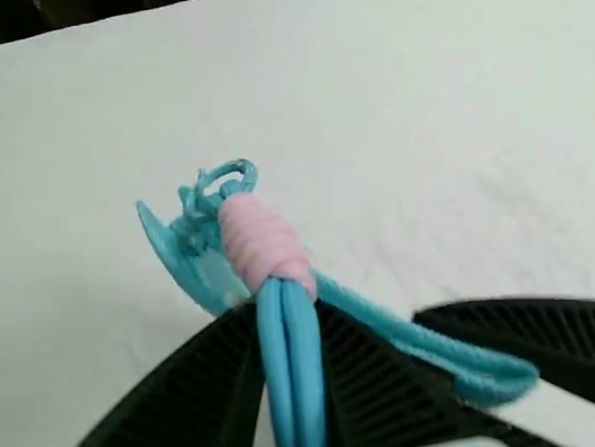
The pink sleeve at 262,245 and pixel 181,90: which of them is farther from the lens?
pixel 181,90

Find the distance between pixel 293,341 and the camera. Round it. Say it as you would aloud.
eleven centimetres

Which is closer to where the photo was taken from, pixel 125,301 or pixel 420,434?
pixel 420,434

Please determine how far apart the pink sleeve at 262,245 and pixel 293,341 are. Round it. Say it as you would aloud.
three centimetres

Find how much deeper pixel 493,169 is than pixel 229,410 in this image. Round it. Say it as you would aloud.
thirty-one centimetres

